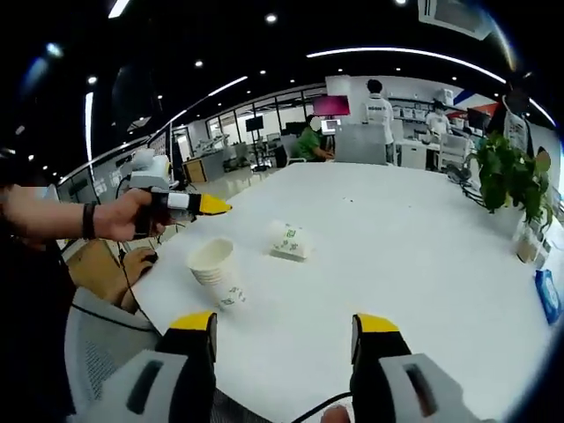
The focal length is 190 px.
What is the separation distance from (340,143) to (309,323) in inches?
65.11

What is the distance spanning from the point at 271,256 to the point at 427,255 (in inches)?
13.82

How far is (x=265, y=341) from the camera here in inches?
9.00

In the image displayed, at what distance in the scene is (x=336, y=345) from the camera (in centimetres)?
20.7

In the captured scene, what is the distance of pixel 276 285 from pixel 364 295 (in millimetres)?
157

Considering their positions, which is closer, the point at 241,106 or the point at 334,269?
the point at 334,269

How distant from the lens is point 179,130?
4881mm

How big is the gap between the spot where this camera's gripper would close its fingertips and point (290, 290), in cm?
19.3

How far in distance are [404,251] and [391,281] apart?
98 millimetres

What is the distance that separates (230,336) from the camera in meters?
0.240

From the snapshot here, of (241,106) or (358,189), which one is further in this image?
(241,106)

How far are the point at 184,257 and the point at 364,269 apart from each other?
0.437 metres

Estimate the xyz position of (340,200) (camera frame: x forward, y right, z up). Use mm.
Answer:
(604, 194, 82)

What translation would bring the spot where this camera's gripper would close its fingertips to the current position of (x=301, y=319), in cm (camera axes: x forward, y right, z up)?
(12.7, 1.7, -8.9)

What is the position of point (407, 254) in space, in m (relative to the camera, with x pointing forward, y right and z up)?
(0.327, 0.264, -0.063)

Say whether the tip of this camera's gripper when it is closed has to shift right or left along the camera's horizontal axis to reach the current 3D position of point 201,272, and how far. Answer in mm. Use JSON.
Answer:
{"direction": "left", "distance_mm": 120}

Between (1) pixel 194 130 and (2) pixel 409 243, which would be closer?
(2) pixel 409 243

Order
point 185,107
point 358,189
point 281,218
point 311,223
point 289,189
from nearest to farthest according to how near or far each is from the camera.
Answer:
point 311,223
point 281,218
point 358,189
point 289,189
point 185,107

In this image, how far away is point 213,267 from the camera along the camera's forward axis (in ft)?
0.740

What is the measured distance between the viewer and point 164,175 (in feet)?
0.821

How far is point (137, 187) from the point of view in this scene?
228 mm

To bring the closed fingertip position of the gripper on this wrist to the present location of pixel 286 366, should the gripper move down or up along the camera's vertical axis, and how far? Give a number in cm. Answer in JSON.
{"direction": "down", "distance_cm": 13.0}

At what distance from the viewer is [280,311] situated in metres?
0.274

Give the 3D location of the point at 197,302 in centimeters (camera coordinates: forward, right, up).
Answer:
(30.5, -16.3, -14.9)

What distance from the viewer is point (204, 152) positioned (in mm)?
4699

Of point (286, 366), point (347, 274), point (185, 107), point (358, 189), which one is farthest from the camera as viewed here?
point (185, 107)

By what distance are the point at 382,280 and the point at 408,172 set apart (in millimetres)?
843
